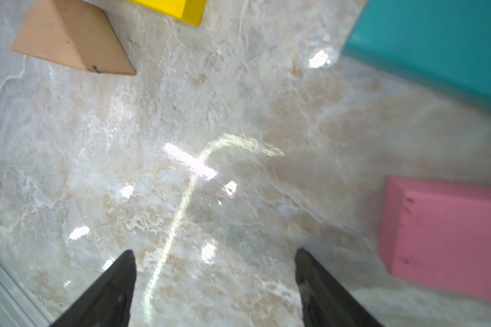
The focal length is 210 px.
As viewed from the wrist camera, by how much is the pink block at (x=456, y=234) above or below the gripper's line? 3.6 centimetres up
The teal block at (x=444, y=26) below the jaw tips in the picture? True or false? False
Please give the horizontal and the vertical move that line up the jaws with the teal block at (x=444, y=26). 5.9 centimetres to the right, 8.8 centimetres up
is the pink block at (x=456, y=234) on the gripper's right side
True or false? True
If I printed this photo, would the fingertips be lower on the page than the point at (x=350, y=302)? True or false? False
